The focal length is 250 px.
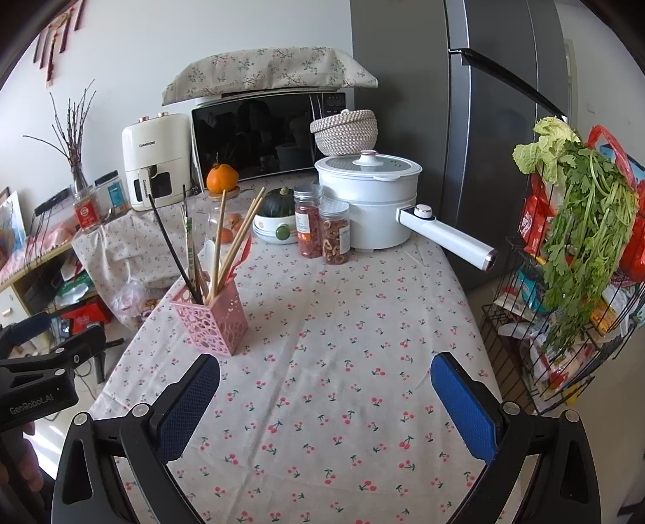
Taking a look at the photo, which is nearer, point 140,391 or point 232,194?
point 140,391

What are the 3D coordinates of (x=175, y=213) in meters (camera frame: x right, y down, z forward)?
(-0.451, -0.158, 0.681)

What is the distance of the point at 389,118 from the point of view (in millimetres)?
745

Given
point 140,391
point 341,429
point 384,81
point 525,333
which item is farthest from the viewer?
point 384,81

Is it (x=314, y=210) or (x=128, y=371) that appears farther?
(x=314, y=210)

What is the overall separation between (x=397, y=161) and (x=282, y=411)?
0.54 m

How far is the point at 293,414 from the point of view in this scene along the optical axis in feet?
0.84

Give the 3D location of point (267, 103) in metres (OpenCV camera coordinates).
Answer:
(-0.151, -0.437, 0.586)

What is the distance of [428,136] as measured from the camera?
616mm

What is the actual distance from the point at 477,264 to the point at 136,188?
2.916 feet

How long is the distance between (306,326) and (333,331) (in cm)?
4.3

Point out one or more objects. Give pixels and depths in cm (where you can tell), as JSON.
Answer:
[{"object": "white electric pot", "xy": [370, 199], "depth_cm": 46.5}, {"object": "cherry-print tablecloth", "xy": [345, 364], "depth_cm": 31.5}, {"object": "wire rack", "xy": [535, 393]}, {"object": "pink perforated holder", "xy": [211, 323], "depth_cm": 29.7}]

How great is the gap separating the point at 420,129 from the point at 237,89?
0.52 m

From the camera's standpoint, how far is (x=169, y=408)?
0.204ft

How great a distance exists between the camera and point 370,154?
1.636ft

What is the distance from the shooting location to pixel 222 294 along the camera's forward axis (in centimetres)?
30.3

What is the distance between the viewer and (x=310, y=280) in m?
0.47

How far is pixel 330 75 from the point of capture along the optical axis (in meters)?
0.57
